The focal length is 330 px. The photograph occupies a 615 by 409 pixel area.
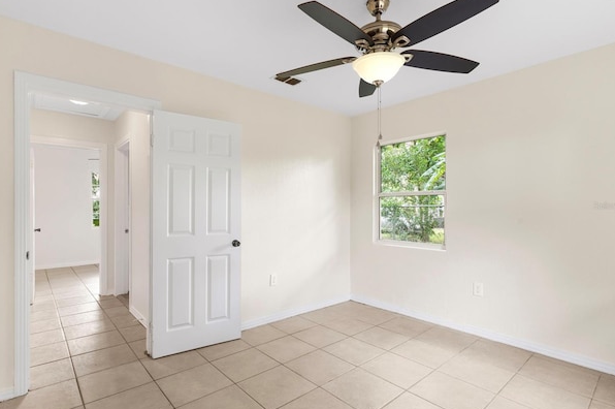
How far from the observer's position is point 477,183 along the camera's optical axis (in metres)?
3.29

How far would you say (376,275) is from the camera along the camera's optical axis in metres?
4.20

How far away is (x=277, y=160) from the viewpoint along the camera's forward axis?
3.72 meters

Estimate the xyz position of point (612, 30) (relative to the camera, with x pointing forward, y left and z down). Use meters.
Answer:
(2.36, -2.14, -1.22)

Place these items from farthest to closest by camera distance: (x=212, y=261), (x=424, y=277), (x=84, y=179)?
(x=84, y=179), (x=424, y=277), (x=212, y=261)

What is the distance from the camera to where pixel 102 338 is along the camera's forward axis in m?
3.10

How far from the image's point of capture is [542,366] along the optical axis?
8.76 feet

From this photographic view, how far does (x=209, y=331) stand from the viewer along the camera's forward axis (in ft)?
9.82

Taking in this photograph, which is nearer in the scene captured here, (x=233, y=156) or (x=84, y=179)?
(x=233, y=156)

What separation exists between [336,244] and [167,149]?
96.7 inches

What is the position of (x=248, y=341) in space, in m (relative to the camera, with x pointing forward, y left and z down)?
(3.11, 0.56, 1.30)

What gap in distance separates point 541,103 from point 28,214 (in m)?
4.11

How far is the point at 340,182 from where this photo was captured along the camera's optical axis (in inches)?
174

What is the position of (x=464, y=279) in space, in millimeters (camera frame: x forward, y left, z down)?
(3376, -1595, 759)

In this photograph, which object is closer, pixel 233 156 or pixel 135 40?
pixel 135 40

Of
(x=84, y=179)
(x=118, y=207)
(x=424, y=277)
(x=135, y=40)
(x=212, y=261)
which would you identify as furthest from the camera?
(x=84, y=179)

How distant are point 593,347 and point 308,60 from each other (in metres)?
3.26

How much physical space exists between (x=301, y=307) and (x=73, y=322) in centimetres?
249

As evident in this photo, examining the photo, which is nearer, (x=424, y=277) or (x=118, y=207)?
(x=424, y=277)

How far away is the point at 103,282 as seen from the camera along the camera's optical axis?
4.51 metres

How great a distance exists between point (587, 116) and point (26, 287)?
4361 millimetres

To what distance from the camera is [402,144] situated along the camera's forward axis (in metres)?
4.02

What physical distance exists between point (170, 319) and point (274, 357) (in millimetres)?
947
